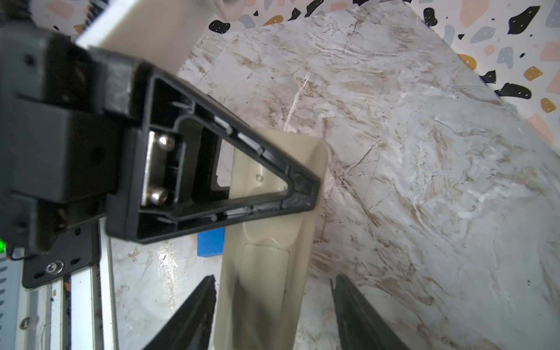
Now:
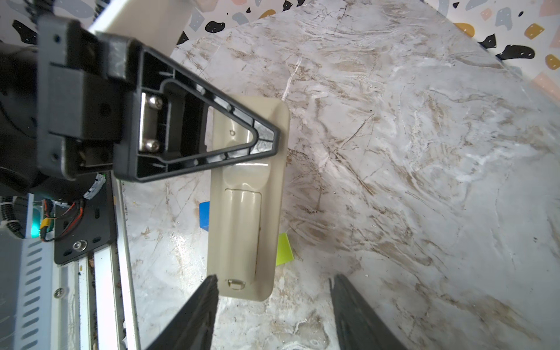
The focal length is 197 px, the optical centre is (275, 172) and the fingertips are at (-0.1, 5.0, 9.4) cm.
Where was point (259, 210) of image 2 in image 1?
[286, 271]
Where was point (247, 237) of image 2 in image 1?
[270, 302]
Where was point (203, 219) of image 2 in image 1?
[202, 246]
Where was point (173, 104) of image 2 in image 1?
[188, 142]
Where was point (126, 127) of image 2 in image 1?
[125, 174]
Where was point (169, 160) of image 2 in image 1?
[179, 216]
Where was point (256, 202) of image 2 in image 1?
[283, 262]
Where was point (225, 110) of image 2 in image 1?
[254, 153]
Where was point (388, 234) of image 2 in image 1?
[392, 269]
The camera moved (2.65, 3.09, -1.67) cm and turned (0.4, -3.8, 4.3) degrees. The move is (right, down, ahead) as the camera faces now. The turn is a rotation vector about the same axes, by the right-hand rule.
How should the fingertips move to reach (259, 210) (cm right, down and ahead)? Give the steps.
In image 1: (286, 271)
Lens distortion: small
Corrected for the turn = (286, 271) rotated by (-0.4, 3.8, -4.3) degrees = (307, 272)
Disparity in y = 272 - 210 = 62 px
Pixels from centre = 272 - 172 = 100 px
Depth = (focal length * move down - pixels from centre * move ahead) / disparity = (197 * 3.09 - 100 * (-1.67)) / 62 = (608.73 - (-167)) / 62 = 775.73 / 62 = 12.5 cm
Right of the camera ~ -1.0 cm
Down from the camera ~ 2.2 cm
Offset = (right, down, depth) - fingertips = (-1.0, 2.2, 12.5) - (-0.1, 5.0, 9.4) = (-0.9, -2.8, 3.1) cm
Between the fingers? no
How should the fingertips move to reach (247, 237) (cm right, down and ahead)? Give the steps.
In image 1: (270, 302)
Lens distortion: small
Corrected for the turn = (270, 302) rotated by (-0.4, 3.8, -4.3) degrees = (293, 304)
Disparity in y = 304 - 237 = 67 px
Pixels from centre = 304 - 172 = 132 px
Depth = (focal length * move down - pixels from centre * move ahead) / disparity = (197 * 3.09 - 132 * (-1.67)) / 67 = (608.73 - (-220.44)) / 67 = 829.17 / 67 = 12.4 cm
Right of the camera ~ -1.7 cm
Down from the camera ~ 3.8 cm
Offset = (right, down, depth) - fingertips = (-1.7, 3.8, 12.4) - (-0.1, 5.0, 9.4) = (-1.6, -1.2, 3.0) cm
Between the fingers? no
